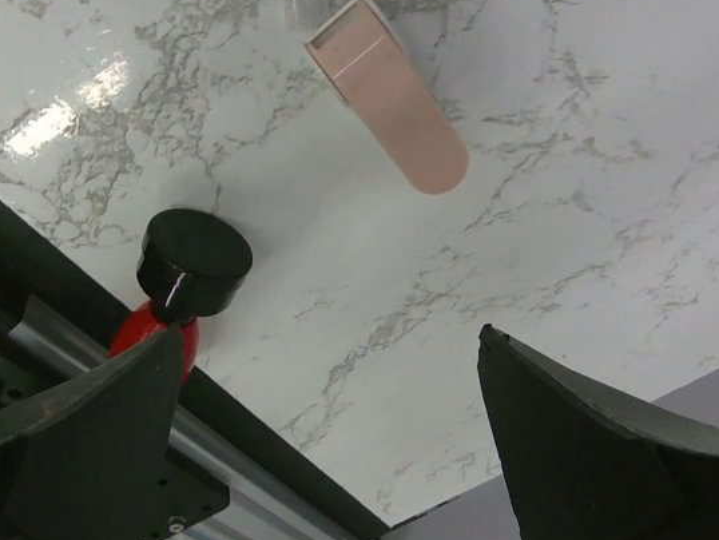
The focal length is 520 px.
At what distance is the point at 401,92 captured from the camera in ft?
0.538

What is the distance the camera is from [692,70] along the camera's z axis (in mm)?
226

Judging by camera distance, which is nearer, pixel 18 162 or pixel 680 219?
pixel 18 162

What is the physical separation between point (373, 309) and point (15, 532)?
0.203 meters

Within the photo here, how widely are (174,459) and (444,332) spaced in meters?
0.168

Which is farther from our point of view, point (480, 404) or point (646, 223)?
point (480, 404)

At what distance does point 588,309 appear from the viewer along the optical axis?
0.994 ft

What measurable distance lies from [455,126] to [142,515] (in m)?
0.175

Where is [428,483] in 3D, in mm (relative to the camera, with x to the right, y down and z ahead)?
(49, 154, 379)

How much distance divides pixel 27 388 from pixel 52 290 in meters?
0.046

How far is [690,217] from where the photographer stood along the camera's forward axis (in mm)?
278

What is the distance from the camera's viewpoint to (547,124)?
0.738 ft

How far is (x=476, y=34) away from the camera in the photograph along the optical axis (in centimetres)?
19.5

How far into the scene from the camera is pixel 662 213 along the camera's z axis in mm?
272

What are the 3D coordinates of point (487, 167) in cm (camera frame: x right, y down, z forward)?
(5.6, -4.5, 23.1)

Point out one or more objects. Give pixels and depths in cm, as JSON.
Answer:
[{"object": "table", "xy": [552, 189], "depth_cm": 24.6}]

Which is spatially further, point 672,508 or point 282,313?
point 282,313

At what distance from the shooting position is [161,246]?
18.0 centimetres
